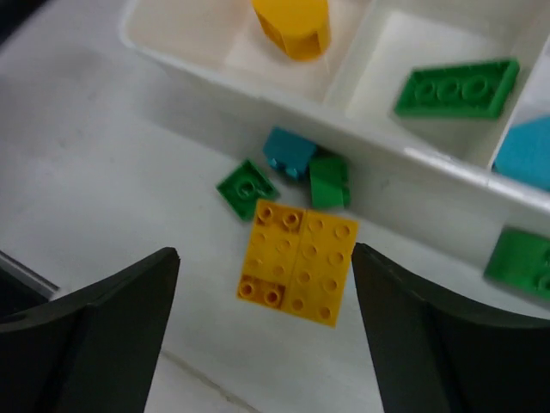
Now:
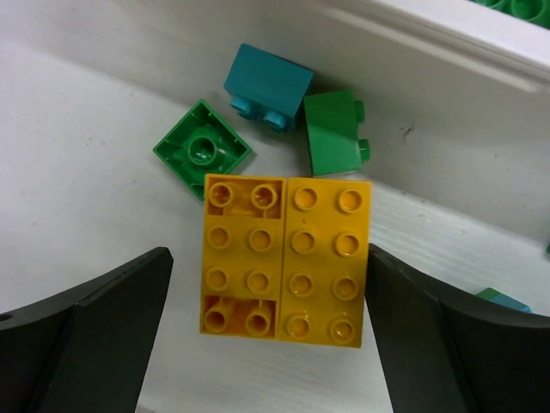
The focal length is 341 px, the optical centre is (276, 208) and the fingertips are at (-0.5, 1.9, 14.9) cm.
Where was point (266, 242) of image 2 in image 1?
[287, 248]
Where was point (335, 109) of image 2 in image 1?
[328, 168]
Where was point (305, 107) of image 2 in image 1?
[309, 167]
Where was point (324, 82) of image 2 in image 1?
[322, 150]
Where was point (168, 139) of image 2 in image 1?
[226, 181]
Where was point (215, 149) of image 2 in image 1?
[254, 189]
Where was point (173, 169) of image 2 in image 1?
[226, 200]
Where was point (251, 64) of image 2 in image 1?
[279, 139]
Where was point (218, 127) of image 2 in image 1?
[257, 175]
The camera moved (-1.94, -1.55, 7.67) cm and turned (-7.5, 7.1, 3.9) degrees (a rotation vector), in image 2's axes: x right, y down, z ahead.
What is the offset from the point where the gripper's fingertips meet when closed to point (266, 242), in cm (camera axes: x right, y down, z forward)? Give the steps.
In image 1: (287, 248)
Lens distortion: small
Without the rotation = (287, 248) rotated by (7.5, -7.1, -3.9) degrees = (246, 204)
Disparity in y = 204 − 242 = -38 px
Pixels from centre = 204 − 208 = -4 px
Depth = (focal length × move down − pixels from centre × move ahead) ÷ disparity = (341 × (-1.55) − (-4) × 7.67) ÷ (-38) = (-528.55 − (-30.68)) ÷ (-38) = -497.87 ÷ (-38) = 13.1 cm
Right of the camera = (x − centre x) × depth ÷ focal length = (266 − 276) × 13.1 ÷ 341 = -0.4 cm
Down from the camera = (y − centre y) × depth ÷ focal length = (242 − 208) × 13.1 ÷ 341 = 1.3 cm
From the fingertips = (right, down, depth) − fingertips = (-0.4, 1.3, 13.1) − (-0.5, 1.9, 14.9) = (0.1, -0.6, -1.8) cm
Between the fingers? maybe
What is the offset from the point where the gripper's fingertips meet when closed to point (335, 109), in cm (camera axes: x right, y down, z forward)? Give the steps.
In image 1: (328, 168)
Lens distortion: small
Without the rotation = (328, 168) rotated by (7.5, -7.1, -3.9) degrees = (282, 120)
Disparity in x = 282 − 335 = -53 px
Pixels from centre = 282 − 276 = 6 px
Depth = (focal length × move right − pixels from centre × move ahead) ÷ disparity = (341 × (-1.94) − 6 × 7.67) ÷ (-53) = (-661.54 − 46.02) ÷ (-53) = -707.56 ÷ (-53) = 13.4 cm
Right of the camera = (x − centre x) × depth ÷ focal length = (335 − 276) × 13.4 ÷ 341 = 2.3 cm
Down from the camera = (y − centre y) × depth ÷ focal length = (109 − 208) × 13.4 ÷ 341 = -3.9 cm
From the fingertips = (right, down, depth) − fingertips = (2.3, -3.9, 13.4) − (-0.5, 1.9, 14.9) = (2.8, -5.8, -1.5) cm
Between the fingers? no
